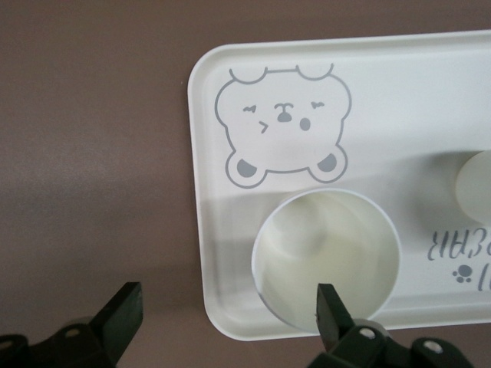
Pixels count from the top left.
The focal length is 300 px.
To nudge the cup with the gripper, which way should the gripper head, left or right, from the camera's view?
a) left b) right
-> b
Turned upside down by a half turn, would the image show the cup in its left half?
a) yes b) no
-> a
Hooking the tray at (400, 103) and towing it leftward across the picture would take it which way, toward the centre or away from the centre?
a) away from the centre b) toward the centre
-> b
